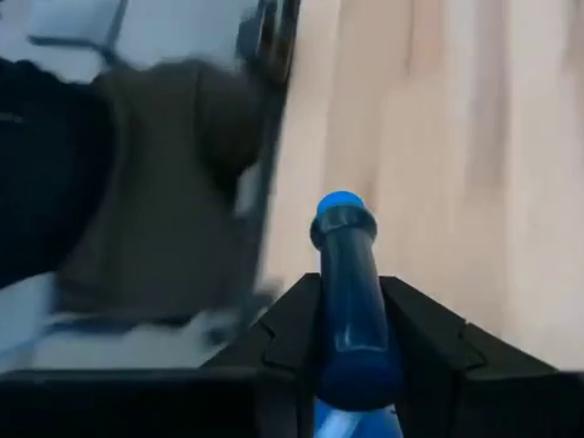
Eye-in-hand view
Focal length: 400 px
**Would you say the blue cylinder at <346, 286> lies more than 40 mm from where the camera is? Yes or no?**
Yes

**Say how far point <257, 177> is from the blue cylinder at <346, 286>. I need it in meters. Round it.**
0.27

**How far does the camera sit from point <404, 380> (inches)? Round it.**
3

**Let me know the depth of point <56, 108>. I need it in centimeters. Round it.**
58

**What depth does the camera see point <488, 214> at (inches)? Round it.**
10

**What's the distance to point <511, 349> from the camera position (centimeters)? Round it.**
6

